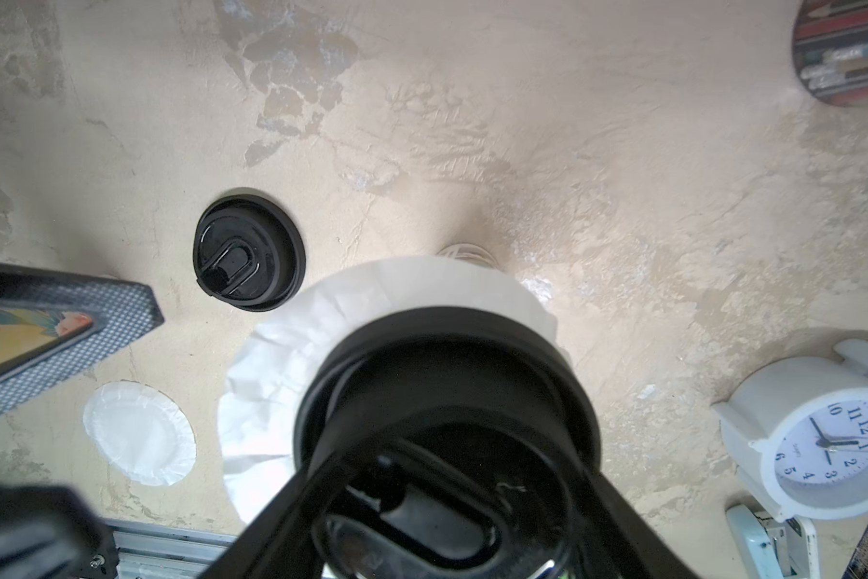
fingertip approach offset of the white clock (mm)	112
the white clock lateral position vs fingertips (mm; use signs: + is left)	-270
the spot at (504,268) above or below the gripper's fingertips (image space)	above
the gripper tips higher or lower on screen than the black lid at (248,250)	lower
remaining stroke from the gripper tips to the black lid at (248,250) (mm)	174
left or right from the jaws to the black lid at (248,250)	left
